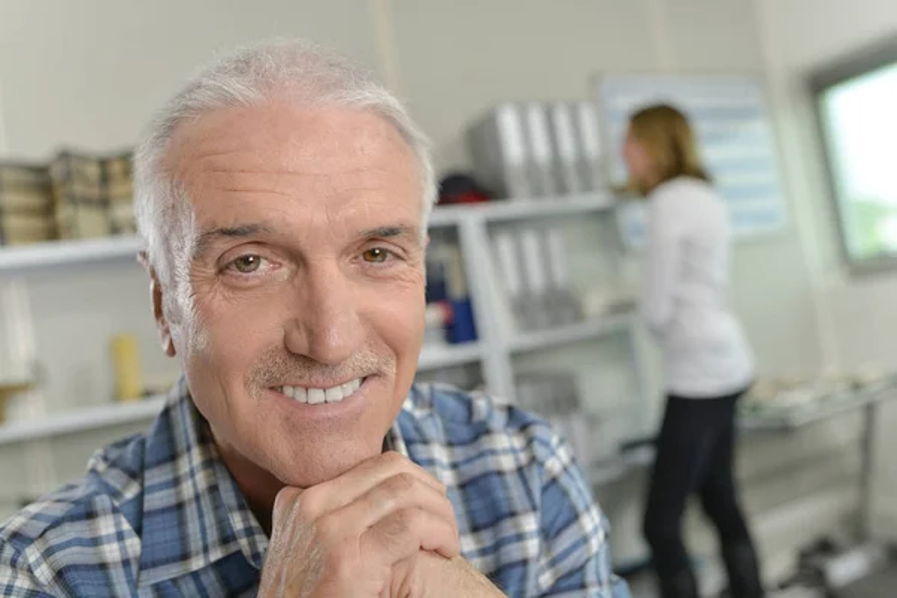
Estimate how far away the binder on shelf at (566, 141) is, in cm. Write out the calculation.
Edges: (559, 101), (573, 193)
Actual size: about 37.0 cm
Apparent size = sqrt((573 - 559)^2 + (193 - 101)^2) = 93 px
Focal length: about 740 px
Distance = focal length * actual size / apparent size = 740 * 37.0 / 93 = 294.4 cm
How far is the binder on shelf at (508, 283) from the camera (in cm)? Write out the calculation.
Edges: (501, 227), (521, 329)
Actual size: about 38.7 cm
Apparent size = sqrt((521 - 501)^2 + (329 - 227)^2) = 104 px
Distance = focal length * actual size / apparent size = 740 * 38.7 / 104 = 275.4 cm
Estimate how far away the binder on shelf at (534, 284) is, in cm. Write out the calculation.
Edges: (531, 226), (537, 328)
Actual size: about 38.7 cm
Apparent size = sqrt((537 - 531)^2 + (328 - 226)^2) = 102 px
Distance = focal length * actual size / apparent size = 740 * 38.7 / 102 = 280.8 cm
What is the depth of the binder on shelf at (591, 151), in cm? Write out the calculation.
Edges: (584, 101), (594, 190)
Actual size: about 36.0 cm
Apparent size = sqrt((594 - 584)^2 + (190 - 101)^2) = 90 px
Distance = focal length * actual size / apparent size = 740 * 36.0 / 90 = 296.0 cm
